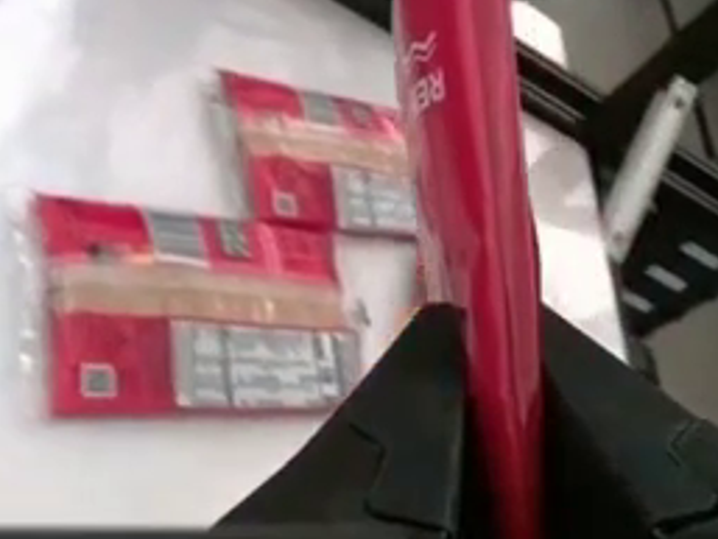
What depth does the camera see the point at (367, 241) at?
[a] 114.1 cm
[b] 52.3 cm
b
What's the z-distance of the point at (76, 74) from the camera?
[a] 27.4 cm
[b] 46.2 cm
b
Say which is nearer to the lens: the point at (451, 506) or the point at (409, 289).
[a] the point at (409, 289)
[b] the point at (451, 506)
b
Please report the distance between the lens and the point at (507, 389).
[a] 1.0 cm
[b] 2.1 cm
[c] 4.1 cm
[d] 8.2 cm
d
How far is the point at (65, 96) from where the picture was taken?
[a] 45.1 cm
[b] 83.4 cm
a
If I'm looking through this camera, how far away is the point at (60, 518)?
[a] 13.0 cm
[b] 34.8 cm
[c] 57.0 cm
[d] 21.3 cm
b
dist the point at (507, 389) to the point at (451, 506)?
2.0 cm
